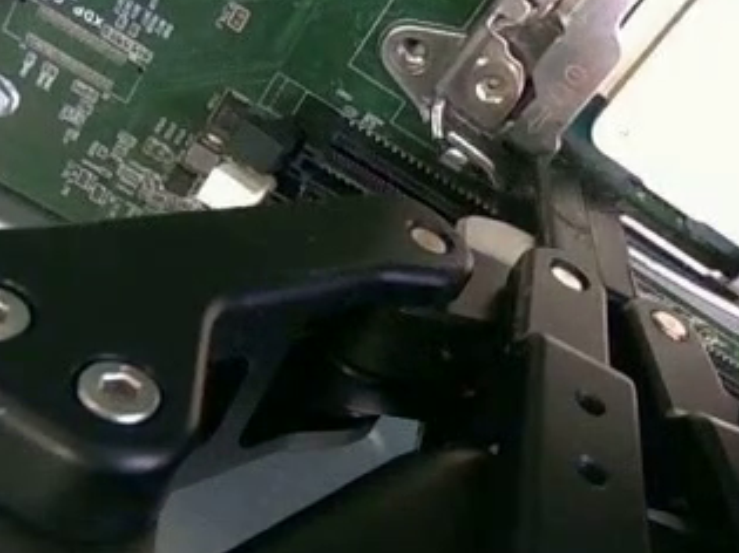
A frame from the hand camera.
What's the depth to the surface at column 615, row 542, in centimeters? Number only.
7.4

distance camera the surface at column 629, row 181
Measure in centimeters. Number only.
15.0

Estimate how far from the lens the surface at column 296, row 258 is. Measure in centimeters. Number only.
9.9

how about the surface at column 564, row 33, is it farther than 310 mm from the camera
No

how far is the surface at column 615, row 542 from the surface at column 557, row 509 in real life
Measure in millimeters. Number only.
5

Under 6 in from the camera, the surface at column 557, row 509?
Yes

